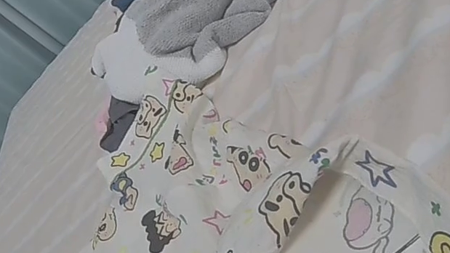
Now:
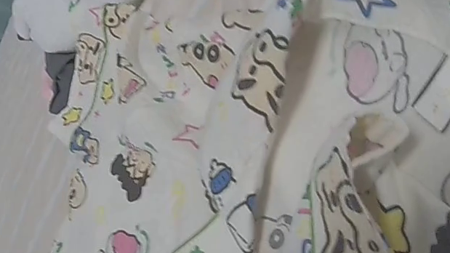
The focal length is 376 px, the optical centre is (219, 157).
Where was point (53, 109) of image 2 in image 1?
[104, 145]
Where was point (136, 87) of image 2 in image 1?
[184, 165]
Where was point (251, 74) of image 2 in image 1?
[277, 201]
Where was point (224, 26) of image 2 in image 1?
[268, 145]
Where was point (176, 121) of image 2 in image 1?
[209, 205]
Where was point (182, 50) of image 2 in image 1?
[230, 150]
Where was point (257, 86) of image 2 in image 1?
[279, 211]
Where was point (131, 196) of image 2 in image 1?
[153, 249]
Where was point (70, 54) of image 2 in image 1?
[134, 107]
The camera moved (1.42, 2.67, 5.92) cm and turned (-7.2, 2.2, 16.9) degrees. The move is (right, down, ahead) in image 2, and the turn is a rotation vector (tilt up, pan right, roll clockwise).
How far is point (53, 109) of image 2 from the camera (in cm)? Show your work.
Same point in image 1: (104, 145)
Lens distortion: too large to triangulate
Depth ≈ 40.6 cm
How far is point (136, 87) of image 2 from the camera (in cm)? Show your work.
Same point in image 1: (184, 165)
Lens distortion: small
Without the rotation = (184, 165) rotated by (7.2, -2.2, -16.9) degrees = (166, 130)
Disparity in y = 130 − 87 = 43 px
Pixels from centre = 130 − 157 = -27 px
Depth = (focal length × move down − pixels from centre × move ahead) / disparity = (376 × 2.67 − (-27) × 5.92) / 43 = (1003.92 − (-159.84)) / 43 = 1163.76 / 43 = 27.1 cm
